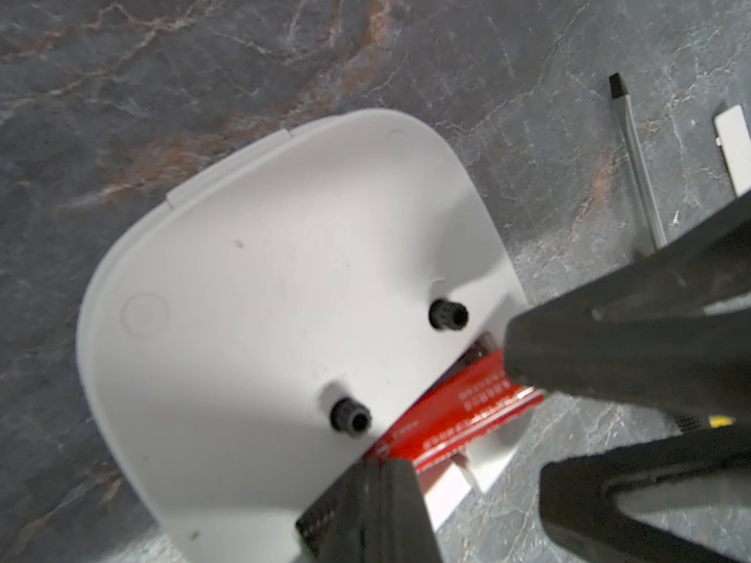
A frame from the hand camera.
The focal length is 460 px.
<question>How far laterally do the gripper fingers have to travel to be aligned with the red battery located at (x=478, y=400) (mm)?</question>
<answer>Right by 24 mm</answer>
